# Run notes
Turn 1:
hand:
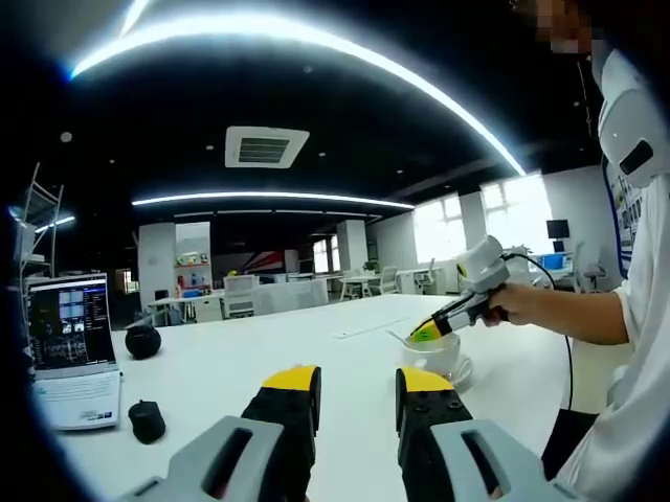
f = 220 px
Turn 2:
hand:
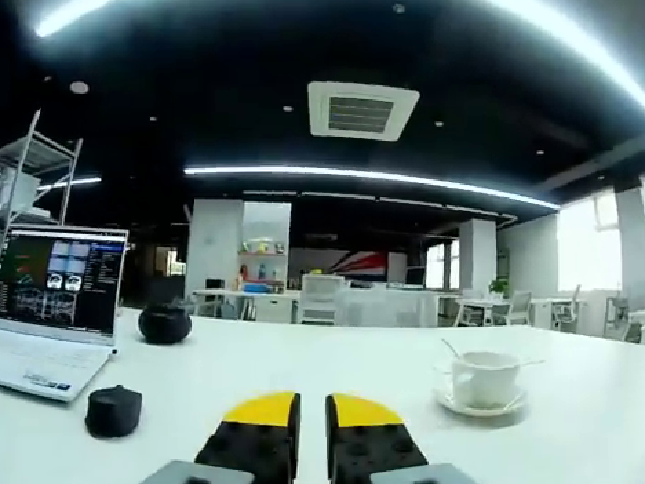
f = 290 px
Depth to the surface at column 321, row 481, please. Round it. 18 cm
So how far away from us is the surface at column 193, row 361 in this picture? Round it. 47 cm
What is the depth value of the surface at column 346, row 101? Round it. 232 cm
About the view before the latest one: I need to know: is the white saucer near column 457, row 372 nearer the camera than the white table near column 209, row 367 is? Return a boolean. true
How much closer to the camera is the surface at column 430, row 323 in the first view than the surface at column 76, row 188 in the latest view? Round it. 372 cm
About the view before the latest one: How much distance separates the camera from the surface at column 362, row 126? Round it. 226 cm
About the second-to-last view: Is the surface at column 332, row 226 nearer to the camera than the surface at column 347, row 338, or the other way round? the surface at column 347, row 338
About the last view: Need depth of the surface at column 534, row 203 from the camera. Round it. 450 cm
